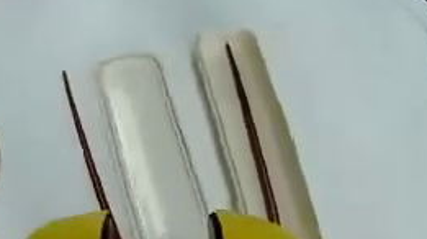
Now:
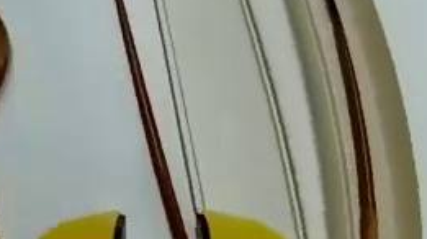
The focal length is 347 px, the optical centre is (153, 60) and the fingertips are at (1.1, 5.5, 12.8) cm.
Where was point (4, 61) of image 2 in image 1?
out of view
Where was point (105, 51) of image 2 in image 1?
[66, 148]
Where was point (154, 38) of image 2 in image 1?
[101, 136]
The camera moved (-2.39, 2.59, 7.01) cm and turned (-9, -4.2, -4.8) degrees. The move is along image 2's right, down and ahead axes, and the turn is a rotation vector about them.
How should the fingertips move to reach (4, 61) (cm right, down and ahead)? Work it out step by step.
Same point in image 1: out of view, so can't triangulate
Depth by eye ≈ 17.7 cm
Right of the camera ≈ -8.1 cm
Down from the camera ≈ 0.0 cm
Offset = (right, down, depth) - fingertips = (-8.1, 0.0, 17.7) - (1.1, 5.5, 12.8) = (-9.2, -5.5, 4.9) cm
Between the fingers? no
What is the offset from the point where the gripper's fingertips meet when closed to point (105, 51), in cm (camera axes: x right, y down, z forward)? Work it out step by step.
Same point in image 1: (66, 148)
Lens distortion: too large to triangulate
Depth by eye ≈ 18.9 cm
Right of the camera = (x - centre x) × depth / focal length = (105 - 153) × 18.9 / 347 = -2.6 cm
Down from the camera = (y - centre y) × depth / focal length = (51 - 60) × 18.9 / 347 = -0.5 cm
Offset = (right, down, depth) - fingertips = (-2.6, -0.5, 18.9) - (1.1, 5.5, 12.8) = (-3.7, -6.0, 6.1) cm
Between the fingers? no
